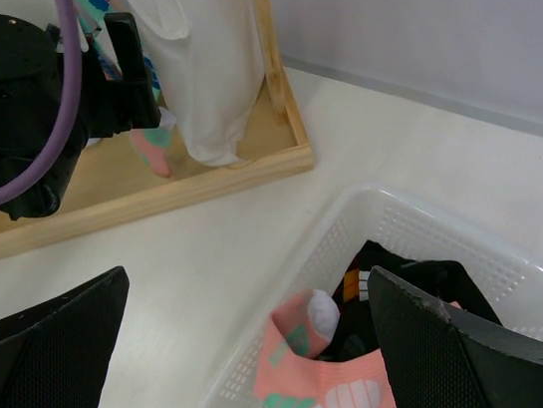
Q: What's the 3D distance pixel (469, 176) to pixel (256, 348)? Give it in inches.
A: 15.3
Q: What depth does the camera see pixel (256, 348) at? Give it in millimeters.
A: 412
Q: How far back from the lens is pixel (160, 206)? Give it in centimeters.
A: 59.3
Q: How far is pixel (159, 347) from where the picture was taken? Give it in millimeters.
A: 514
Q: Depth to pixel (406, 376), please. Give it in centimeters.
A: 11.3
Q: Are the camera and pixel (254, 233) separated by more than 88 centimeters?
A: No
